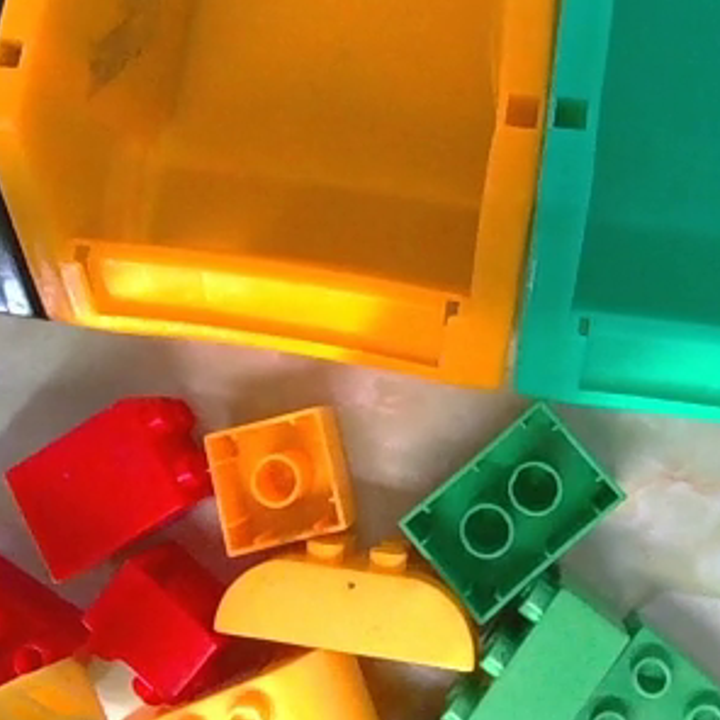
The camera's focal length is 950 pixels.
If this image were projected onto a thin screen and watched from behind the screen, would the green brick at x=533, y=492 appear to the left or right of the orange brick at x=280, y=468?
left
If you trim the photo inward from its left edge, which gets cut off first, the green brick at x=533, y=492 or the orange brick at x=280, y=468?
the orange brick
